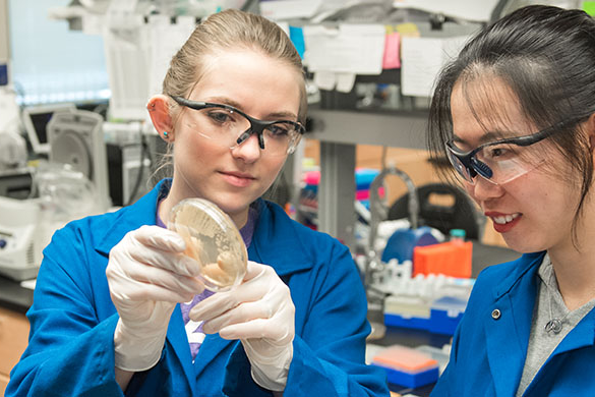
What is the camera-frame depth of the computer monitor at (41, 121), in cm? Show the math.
Opposite edges: (22, 110), (78, 110)
True span parallel to the image plane ≈ 28.0 cm
Apparent span = 78 - 22 = 56 px
Focal length ≈ 920 px
Distance from the camera = focal length · true span / apparent span = 920 · 28.0 / 56 = 460.0 cm
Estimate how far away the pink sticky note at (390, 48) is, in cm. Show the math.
Opposite edges: (391, 32), (391, 69)
True span parallel to the image plane ≈ 8.7 cm
Apparent span = 69 - 32 = 37 px
Distance from the camera = focal length · true span / apparent span = 920 · 8.7 / 37 = 216.3 cm
